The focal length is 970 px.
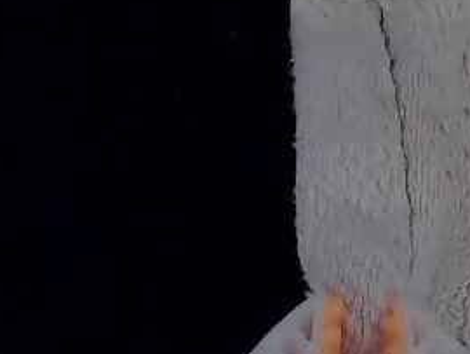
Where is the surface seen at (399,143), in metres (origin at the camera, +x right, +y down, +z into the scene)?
(0.027, -0.006, 0.159)

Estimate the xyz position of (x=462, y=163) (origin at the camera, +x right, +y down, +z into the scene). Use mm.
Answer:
(38, -2, 157)

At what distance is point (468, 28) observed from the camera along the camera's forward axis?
16.3 cm

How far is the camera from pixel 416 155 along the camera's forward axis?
0.158m

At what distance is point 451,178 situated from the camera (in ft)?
0.515

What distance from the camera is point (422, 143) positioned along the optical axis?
0.159m

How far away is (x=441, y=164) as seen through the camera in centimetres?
15.7

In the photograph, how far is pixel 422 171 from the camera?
15.7 cm

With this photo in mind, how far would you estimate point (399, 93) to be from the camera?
0.528 ft

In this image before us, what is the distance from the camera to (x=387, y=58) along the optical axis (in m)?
0.163

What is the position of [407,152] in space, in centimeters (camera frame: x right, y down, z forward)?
(2.9, -0.4, 15.8)

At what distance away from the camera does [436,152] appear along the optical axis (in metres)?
0.158
